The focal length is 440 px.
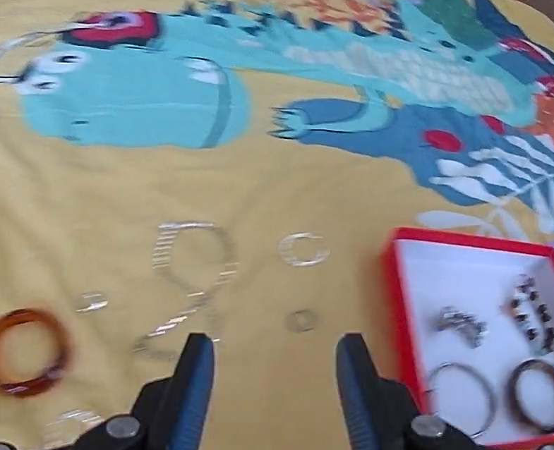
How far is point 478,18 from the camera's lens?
0.932 meters

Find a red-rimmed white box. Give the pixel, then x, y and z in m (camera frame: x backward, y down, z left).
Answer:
[466, 242], at (-0.397, 0.016, -0.186)

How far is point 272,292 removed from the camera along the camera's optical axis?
0.365 metres

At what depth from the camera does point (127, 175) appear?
43.1 centimetres

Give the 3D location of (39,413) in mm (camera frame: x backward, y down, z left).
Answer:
(-251, 132, 167)

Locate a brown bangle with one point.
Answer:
(541, 392)

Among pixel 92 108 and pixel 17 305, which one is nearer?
pixel 17 305

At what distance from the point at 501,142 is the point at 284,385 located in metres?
0.520

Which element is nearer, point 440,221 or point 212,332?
point 212,332

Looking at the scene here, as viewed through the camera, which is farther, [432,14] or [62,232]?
[432,14]

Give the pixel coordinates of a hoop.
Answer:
[301, 247]

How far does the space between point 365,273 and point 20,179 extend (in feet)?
1.202

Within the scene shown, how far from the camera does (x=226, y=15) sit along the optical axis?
76.8cm

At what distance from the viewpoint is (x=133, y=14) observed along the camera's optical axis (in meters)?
0.739

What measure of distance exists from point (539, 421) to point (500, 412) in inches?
1.77

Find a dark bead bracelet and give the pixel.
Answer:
[533, 314]

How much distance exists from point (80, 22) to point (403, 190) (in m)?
0.681

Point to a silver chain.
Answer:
(200, 302)

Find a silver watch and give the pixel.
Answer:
(460, 325)

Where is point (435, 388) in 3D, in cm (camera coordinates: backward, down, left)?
(-31.7, 13.3, -12.8)

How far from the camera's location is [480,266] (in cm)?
41.6

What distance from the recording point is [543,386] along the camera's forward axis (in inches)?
12.93

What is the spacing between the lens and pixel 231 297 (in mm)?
354
